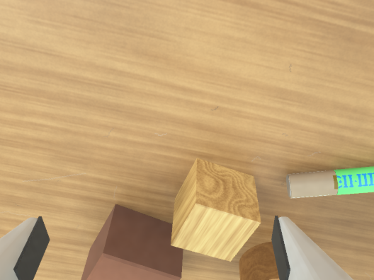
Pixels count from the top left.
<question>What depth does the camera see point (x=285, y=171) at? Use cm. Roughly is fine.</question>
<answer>The depth is 16 cm.</answer>
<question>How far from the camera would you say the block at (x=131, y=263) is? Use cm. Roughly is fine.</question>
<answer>It's about 15 cm away.</answer>
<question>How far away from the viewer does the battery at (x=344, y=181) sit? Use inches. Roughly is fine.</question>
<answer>Estimated at 6 in.</answer>
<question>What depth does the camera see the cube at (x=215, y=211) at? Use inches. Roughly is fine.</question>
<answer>The depth is 5 in.</answer>
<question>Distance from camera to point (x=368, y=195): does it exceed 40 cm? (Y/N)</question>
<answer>N</answer>
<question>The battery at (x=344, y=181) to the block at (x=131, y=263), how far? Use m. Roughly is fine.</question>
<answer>approx 0.09 m</answer>
